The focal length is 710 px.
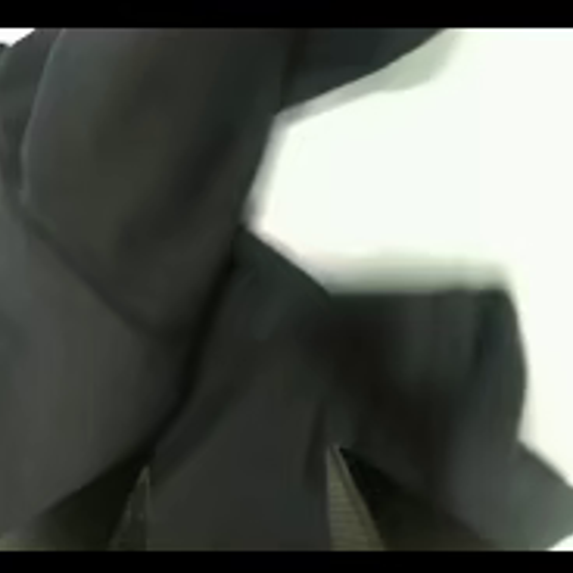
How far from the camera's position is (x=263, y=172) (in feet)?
0.743

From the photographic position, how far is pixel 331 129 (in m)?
0.219

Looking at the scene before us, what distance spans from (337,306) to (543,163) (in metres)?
0.069

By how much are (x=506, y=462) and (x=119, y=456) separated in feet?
0.389

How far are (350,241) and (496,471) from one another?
80 mm

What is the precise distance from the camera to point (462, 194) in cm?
20.5

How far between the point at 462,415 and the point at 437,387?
0.010m

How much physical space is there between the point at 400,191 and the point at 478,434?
73 millimetres

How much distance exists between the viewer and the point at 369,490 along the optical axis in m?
0.160

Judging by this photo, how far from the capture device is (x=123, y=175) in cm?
20.8

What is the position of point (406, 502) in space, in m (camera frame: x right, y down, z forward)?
(0.026, 0.047, 0.154)

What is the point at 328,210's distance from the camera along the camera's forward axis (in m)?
0.226

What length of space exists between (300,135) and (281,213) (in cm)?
2.6

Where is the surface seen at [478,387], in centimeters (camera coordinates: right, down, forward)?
(5.4, 2.9, 20.4)

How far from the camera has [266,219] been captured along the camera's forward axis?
233 mm

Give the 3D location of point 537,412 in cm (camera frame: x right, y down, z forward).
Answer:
(7.1, 3.6, 20.7)

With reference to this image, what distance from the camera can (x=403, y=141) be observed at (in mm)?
209

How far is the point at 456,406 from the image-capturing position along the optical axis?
20.7cm
